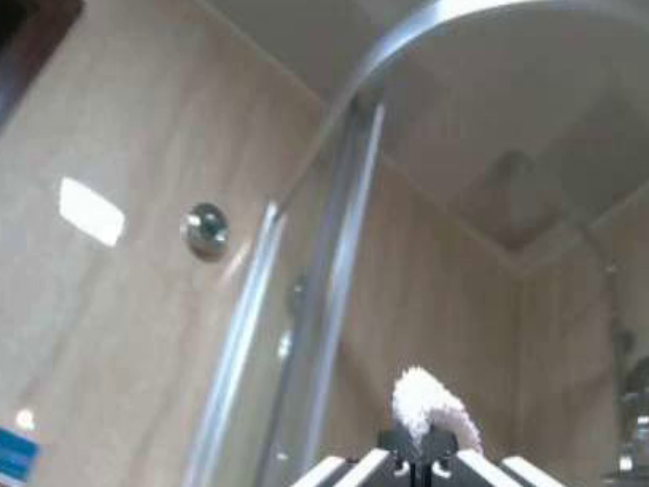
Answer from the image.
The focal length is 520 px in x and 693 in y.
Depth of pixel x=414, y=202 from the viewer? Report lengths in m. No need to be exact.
1.53 meters
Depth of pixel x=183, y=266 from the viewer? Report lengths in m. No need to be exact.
1.16 meters
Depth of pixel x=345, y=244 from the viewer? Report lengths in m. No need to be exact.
0.80 meters
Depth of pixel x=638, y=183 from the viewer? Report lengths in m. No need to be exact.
1.26 meters
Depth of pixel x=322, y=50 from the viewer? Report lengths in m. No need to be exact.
1.39 meters
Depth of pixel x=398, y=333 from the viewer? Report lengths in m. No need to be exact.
1.33 meters
